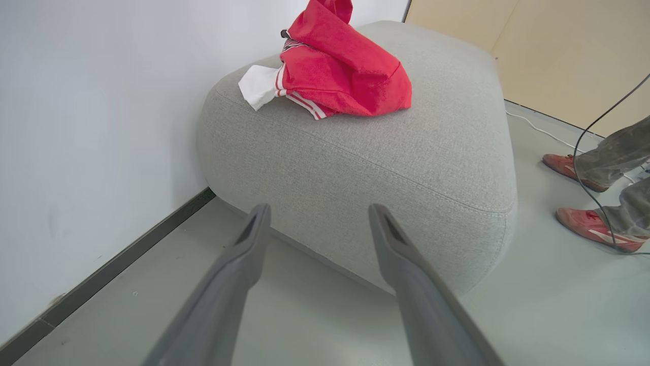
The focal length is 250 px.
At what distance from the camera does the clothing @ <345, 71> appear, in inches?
13.1 inches.

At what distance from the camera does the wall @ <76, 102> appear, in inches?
11.8 inches.

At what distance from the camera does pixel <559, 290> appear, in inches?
24.5 inches.

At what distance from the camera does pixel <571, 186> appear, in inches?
39.8 inches.

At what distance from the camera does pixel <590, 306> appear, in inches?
23.6 inches.

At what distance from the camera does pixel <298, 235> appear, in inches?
17.9 inches.

